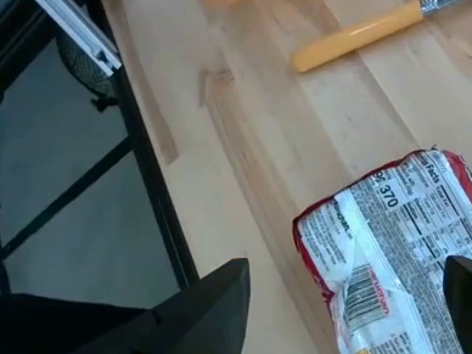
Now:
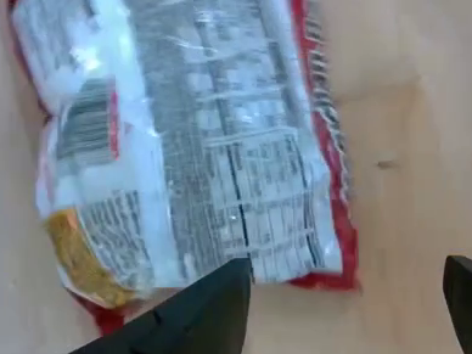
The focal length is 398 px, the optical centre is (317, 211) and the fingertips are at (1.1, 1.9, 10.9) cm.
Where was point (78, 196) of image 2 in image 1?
[367, 342]
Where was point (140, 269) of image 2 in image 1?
out of view
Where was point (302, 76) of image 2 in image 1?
out of view
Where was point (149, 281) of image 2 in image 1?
out of view
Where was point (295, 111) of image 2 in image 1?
out of view
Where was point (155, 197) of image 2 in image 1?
[418, 334]
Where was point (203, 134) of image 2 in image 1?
[437, 287]
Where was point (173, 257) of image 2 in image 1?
out of view
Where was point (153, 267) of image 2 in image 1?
out of view
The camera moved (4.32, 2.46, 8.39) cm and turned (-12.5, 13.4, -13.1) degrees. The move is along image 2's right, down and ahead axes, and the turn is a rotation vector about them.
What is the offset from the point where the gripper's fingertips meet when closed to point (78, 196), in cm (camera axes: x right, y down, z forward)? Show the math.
Same point in image 1: (367, 342)
Lens distortion: small
Corrected for the turn = (367, 342) rotated by (12.5, -13.4, 13.1) degrees = (254, 249)
Shift in x = 254 − 78 = 176 px
Pixels from centre = 254 − 317 = -63 px
Depth = (focal length × move right − pixels from centre × move ahead) ÷ shift = (398 × 4.32 − (-63) × 8.39) ÷ 176 = (1719.36 − (-528.57)) ÷ 176 = 2247.93 ÷ 176 = 12.8 cm
Right of the camera = (x − centre x) × depth ÷ focal length = (78 − 317) × 12.8 ÷ 398 = -7.7 cm
Down from the camera = (y − centre y) × depth ÷ focal length = (196 − 211) × 12.8 ÷ 398 = -0.5 cm
Offset = (right, down, depth) − fingertips = (-7.7, -0.5, 12.8) − (1.1, 1.9, 10.9) = (-8.8, -2.4, 1.9) cm
If I closed now, would that point be between the fingertips? no
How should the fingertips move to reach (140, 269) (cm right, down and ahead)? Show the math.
Same point in image 1: out of view, so can't triangulate
Estimated depth ≈ 13.0 cm
Right of the camera = (x − centre x) × depth ÷ focal length = (140 − 317) × 13.0 ÷ 398 = -5.8 cm
Down from the camera = (y − centre y) × depth ÷ focal length = (269 − 211) × 13.0 ÷ 398 = 1.9 cm
Offset = (right, down, depth) − fingertips = (-5.8, 1.9, 13.0) − (1.1, 1.9, 10.9) = (-6.9, 0.0, 2.1) cm
If I closed now, would that point be between the fingertips? no
